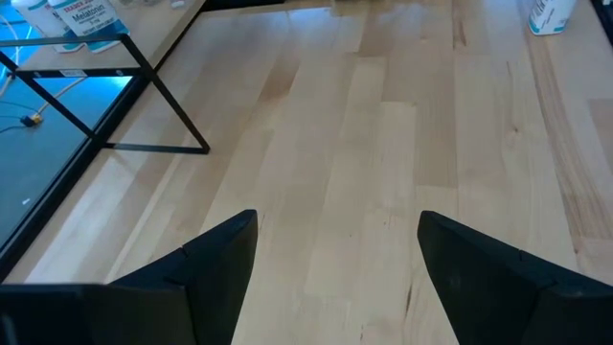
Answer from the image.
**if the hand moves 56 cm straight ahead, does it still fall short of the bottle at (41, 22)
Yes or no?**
no

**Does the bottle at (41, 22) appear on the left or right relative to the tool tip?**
Looks like left.

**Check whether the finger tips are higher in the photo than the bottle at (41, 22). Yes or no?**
No.

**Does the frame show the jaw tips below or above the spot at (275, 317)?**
In the frame, the jaw tips are above the spot at (275, 317).

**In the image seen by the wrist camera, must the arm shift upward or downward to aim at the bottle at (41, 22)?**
Up, in the image.

